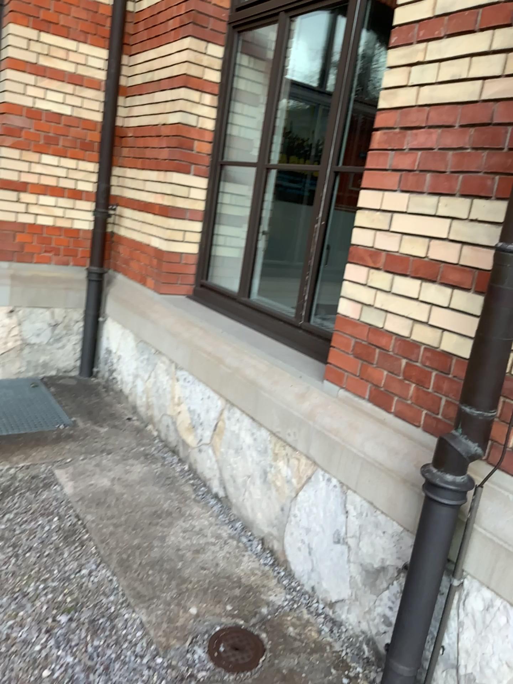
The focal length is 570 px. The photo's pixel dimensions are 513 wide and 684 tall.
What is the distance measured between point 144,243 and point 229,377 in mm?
1622

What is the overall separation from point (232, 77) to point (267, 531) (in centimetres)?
276

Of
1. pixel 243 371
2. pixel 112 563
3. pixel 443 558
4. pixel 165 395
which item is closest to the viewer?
pixel 443 558

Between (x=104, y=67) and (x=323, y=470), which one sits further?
(x=104, y=67)

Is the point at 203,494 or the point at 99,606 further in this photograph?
the point at 203,494

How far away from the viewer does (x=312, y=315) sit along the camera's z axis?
115 inches

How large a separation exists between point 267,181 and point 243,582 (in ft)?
6.81

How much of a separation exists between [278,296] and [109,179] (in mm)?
1868

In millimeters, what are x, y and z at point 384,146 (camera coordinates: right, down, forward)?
(481, -698, 2113)

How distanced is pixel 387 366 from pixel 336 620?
97 cm

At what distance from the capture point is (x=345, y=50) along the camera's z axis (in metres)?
2.60

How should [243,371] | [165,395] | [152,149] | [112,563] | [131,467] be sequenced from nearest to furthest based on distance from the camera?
[112,563] < [243,371] < [131,467] < [165,395] < [152,149]

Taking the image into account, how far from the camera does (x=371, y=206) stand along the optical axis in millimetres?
2166

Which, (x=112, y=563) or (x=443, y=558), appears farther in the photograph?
(x=112, y=563)

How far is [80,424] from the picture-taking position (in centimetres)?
355

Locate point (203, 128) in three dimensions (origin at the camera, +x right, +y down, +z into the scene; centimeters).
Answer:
(-33, -129, 354)

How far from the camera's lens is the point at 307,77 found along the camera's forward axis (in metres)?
3.77

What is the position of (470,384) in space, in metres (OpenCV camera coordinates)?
(0.66, 0.16, 1.75)

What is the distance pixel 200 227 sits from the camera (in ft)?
12.1

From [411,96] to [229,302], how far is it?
5.86ft

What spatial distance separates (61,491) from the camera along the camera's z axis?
2.79m

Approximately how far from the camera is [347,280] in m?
2.25

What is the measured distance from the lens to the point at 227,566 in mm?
2383
